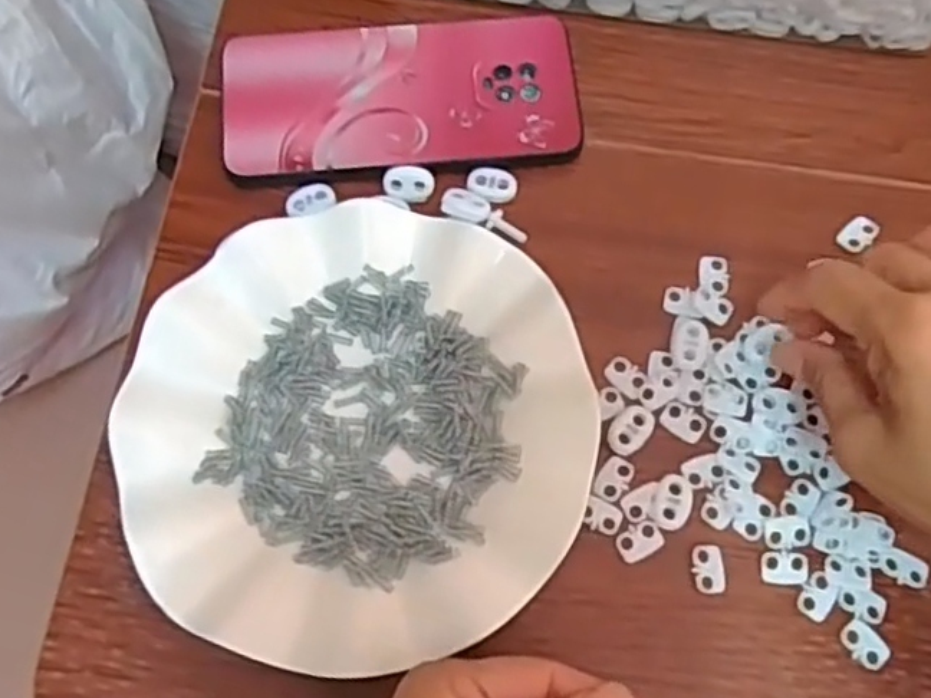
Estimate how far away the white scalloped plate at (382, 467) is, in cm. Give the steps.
Edge pixels: (106, 430), (600, 430)
Actual size parallel to the image plane ~ 20.0 cm
Size in pixels = 600 - 106 = 494 px
Focal length ~ 890 px
Distance = focal length * actual size / size in pixels = 890 * 20.0 / 494 = 36.0 cm
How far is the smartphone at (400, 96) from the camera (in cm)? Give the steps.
Edge pixels: (221, 108), (577, 86)
Actual size parallel to the image plane ~ 16.7 cm
Size in pixels = sqrt((577 - 221)**2 + (108 - 86)**2) = 357 px
Distance = focal length * actual size / size in pixels = 890 * 16.7 / 357 = 41.6 cm
